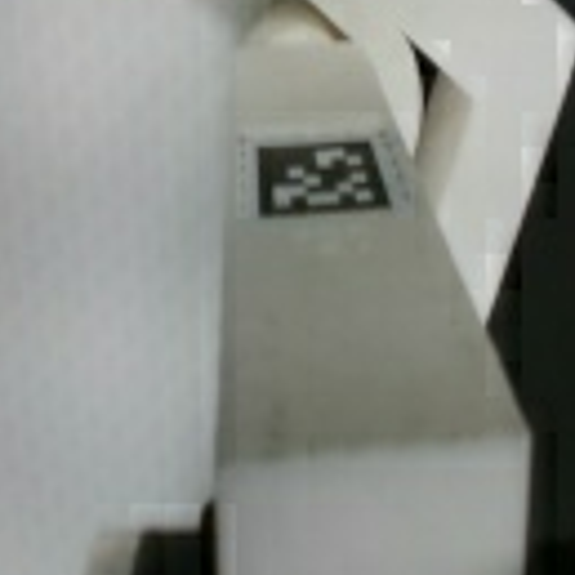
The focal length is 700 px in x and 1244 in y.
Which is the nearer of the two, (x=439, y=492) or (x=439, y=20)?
(x=439, y=492)

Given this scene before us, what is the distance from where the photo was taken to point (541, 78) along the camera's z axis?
0.575 ft

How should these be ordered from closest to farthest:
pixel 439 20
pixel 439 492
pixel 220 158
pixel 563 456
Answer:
pixel 439 492, pixel 439 20, pixel 220 158, pixel 563 456

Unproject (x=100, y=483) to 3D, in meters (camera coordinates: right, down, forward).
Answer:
(-0.056, 0.033, 0.216)

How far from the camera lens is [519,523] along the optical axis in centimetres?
7.4

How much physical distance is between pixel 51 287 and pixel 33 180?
0.018 meters

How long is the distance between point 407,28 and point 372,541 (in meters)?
0.112

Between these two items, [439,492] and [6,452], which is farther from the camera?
[6,452]

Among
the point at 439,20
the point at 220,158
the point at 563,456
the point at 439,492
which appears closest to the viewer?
the point at 439,492

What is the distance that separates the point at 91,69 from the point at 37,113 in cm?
1.6

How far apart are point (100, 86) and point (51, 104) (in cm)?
1.3

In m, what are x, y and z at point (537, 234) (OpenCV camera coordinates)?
(0.076, -0.009, 0.212)

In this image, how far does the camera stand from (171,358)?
0.210 metres

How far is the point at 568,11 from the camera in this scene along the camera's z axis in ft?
0.652

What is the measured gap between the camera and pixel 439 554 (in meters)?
0.073

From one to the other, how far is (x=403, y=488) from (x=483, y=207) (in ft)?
0.388

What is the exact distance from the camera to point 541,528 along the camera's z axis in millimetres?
231

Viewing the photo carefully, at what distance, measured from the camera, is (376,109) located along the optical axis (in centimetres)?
12.5

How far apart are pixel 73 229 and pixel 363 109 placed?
0.105 m

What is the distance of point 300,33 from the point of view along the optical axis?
167mm

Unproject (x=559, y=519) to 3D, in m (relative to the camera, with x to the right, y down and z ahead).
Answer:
(0.089, 0.043, 0.232)

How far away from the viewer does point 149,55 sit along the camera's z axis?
0.631ft

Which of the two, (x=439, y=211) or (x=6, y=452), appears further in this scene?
(x=6, y=452)
